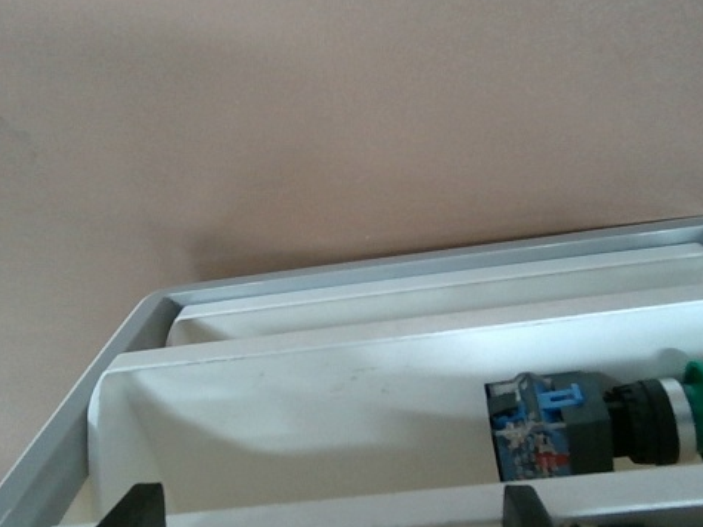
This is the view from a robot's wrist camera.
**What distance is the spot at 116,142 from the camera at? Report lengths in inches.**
10.8

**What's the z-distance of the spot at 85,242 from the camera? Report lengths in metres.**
0.299

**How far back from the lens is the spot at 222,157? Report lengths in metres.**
0.273

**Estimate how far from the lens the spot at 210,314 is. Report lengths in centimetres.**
27.2

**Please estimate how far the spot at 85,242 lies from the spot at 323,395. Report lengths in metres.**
0.163

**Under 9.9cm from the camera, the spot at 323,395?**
No.

